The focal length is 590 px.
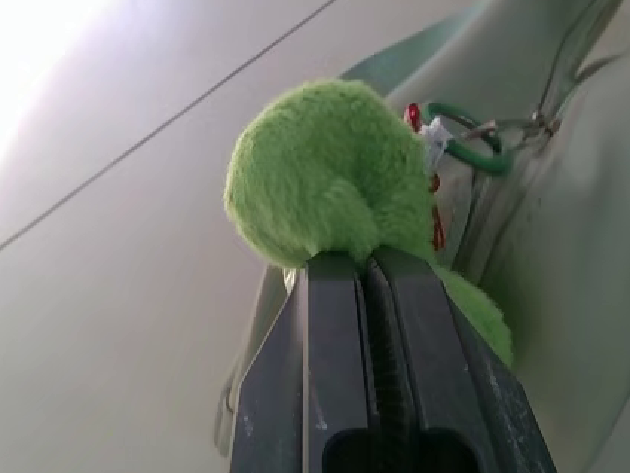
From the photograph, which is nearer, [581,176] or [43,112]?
[581,176]

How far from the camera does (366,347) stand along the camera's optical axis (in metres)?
0.07

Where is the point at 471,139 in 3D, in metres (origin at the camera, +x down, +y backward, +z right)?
(-0.024, -0.146, 0.039)

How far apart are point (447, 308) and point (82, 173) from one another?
0.965 ft

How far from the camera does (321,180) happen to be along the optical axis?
98mm

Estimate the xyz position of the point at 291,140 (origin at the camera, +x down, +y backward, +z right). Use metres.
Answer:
(-0.016, -0.100, -0.004)

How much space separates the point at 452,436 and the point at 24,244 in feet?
0.92

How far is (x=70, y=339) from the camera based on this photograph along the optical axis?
26.3 centimetres

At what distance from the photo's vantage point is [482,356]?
7.0cm

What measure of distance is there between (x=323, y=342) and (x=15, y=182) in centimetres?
30.0

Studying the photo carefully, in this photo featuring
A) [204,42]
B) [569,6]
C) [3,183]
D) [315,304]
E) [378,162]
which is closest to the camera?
[315,304]

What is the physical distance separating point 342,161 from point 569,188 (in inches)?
2.53

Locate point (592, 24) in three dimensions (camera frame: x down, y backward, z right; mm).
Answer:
(-77, -212, 101)

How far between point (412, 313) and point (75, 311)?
0.772 ft

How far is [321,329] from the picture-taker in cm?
7.2

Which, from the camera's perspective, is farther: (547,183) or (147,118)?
(147,118)

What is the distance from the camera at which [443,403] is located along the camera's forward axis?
6.3cm

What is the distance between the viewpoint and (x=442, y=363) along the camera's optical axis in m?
0.07

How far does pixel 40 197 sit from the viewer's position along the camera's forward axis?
31.2 cm

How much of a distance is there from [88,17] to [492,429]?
0.44m

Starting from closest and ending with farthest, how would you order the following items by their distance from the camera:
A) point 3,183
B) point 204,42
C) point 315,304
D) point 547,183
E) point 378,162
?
1. point 315,304
2. point 378,162
3. point 547,183
4. point 3,183
5. point 204,42

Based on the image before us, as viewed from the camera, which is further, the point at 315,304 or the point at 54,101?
the point at 54,101

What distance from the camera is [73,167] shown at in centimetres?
32.8
